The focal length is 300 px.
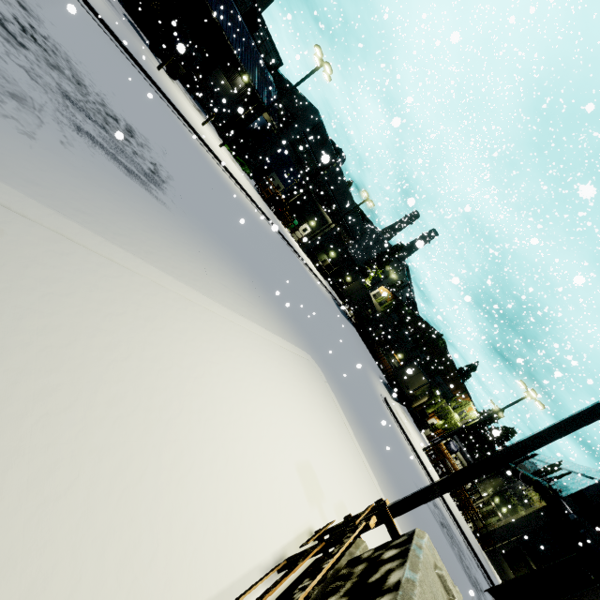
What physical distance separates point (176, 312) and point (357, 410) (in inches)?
441

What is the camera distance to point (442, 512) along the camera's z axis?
18203 mm

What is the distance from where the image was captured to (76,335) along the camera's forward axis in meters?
3.03

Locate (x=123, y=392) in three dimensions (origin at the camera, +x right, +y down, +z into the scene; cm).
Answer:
(-183, 96, 311)

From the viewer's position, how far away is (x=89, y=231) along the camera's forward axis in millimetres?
4059

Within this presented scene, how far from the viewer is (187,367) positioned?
14.0 feet

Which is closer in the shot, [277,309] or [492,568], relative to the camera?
[277,309]

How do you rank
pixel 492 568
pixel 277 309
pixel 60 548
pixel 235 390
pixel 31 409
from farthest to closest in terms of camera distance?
1. pixel 492 568
2. pixel 277 309
3. pixel 235 390
4. pixel 31 409
5. pixel 60 548

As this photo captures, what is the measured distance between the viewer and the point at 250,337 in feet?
22.9

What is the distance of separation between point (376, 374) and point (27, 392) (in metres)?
31.9

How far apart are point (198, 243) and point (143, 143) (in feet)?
12.5

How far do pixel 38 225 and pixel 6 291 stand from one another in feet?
3.72

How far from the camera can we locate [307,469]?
5.65 m

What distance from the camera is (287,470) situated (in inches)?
197

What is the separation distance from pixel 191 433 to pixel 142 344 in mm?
1254

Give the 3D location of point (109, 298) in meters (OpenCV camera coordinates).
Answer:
(-2.36, -0.02, 3.71)

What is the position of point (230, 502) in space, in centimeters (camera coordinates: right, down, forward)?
(-82, 238, 353)

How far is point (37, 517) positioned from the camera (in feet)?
6.54

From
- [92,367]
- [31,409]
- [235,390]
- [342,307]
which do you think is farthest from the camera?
[342,307]

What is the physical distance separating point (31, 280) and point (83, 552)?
7.87 ft

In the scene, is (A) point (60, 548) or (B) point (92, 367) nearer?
(A) point (60, 548)

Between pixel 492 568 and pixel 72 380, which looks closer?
pixel 72 380

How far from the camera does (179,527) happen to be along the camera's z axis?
111 inches
